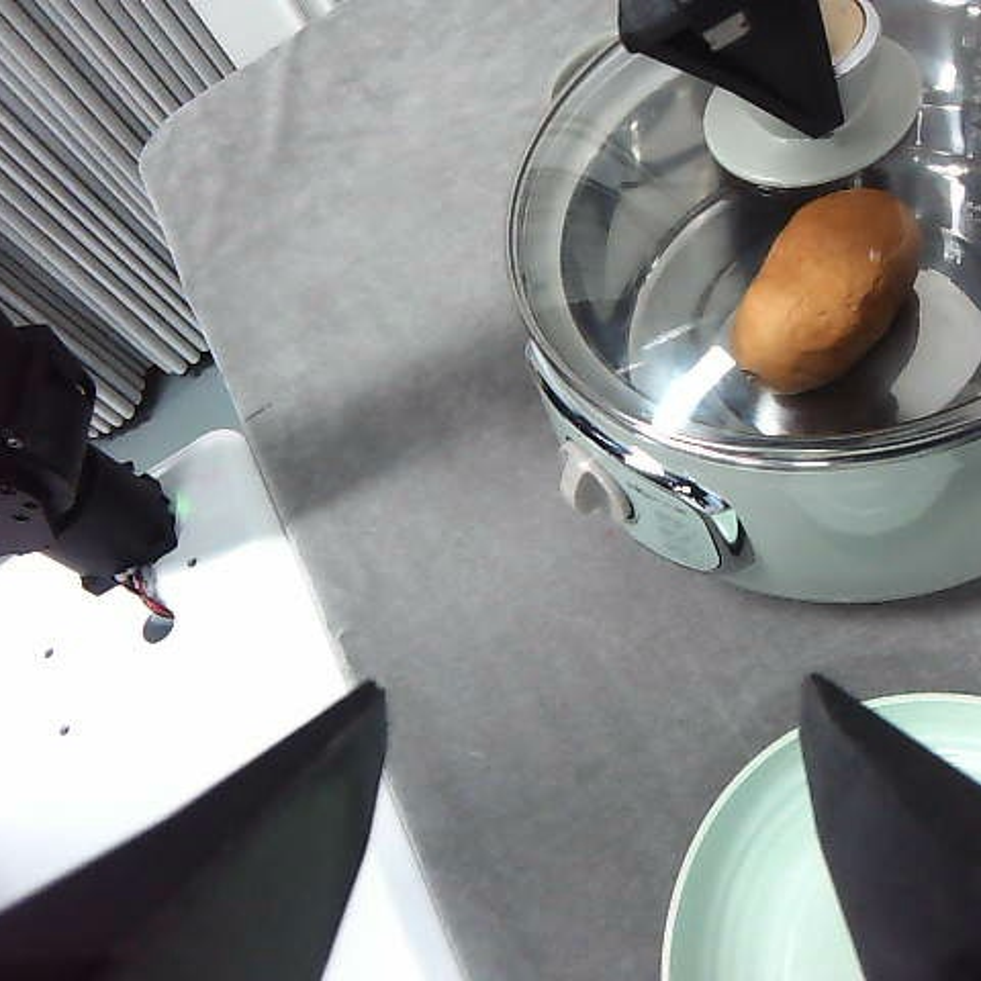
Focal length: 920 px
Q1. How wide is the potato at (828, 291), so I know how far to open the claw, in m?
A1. ~0.056m.

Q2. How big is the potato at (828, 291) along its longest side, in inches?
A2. ~3.4in.

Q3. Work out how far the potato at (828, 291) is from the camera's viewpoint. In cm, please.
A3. ~35.3cm.

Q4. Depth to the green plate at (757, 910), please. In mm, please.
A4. ~346mm.

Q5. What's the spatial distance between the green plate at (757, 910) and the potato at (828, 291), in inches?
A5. ~9.2in.

